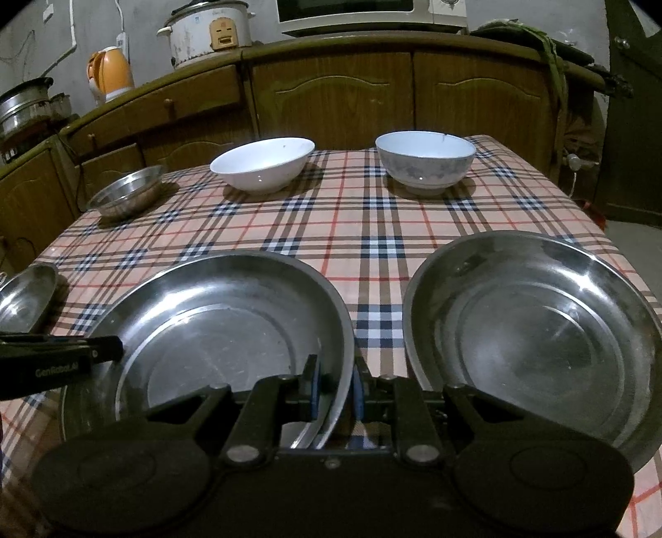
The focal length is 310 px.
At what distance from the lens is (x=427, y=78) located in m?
0.538

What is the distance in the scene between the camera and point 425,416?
0.228 ft

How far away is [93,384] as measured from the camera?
0.496 feet

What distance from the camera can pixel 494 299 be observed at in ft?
0.704

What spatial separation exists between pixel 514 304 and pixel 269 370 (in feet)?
0.600

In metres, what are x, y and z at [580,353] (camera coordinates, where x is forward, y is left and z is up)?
(0.163, -0.175, -0.045)

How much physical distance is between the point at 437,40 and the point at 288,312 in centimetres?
66.1

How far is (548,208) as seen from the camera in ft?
1.021

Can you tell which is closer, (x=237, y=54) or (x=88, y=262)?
(x=88, y=262)

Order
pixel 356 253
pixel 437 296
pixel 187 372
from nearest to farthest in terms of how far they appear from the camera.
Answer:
pixel 187 372 < pixel 437 296 < pixel 356 253

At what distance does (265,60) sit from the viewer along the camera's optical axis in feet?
1.806

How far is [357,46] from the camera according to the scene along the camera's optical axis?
20.20 inches

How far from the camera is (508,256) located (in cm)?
22.7

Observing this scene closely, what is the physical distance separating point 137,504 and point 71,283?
0.421 metres

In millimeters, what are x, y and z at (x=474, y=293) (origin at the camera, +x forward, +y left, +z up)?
(218, -109, -3)

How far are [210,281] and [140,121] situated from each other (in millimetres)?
767

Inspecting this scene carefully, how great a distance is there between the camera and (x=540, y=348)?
0.571ft

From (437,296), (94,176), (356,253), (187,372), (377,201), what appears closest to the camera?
(187,372)

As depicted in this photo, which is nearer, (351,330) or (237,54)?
(351,330)

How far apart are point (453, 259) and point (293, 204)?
226 mm

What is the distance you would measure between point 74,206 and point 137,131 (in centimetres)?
46.7

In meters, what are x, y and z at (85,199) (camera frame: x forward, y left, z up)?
(0.838, 0.921, 0.337)

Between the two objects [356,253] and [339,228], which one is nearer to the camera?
[356,253]
